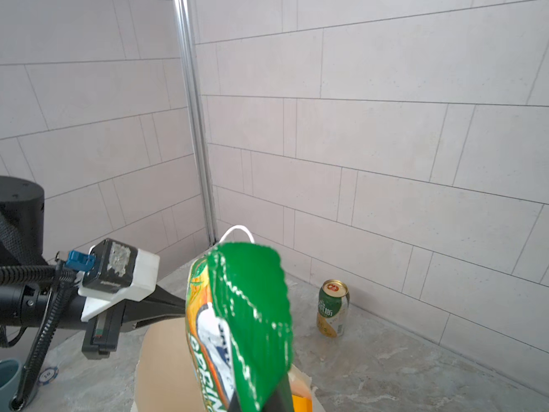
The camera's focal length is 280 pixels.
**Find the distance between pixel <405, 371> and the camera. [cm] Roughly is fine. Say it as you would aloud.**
Fifty-seven centimetres

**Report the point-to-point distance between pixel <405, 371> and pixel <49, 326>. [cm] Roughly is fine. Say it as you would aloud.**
Sixty-one centimetres

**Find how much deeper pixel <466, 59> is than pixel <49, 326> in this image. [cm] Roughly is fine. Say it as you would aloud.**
Twenty-five centimetres

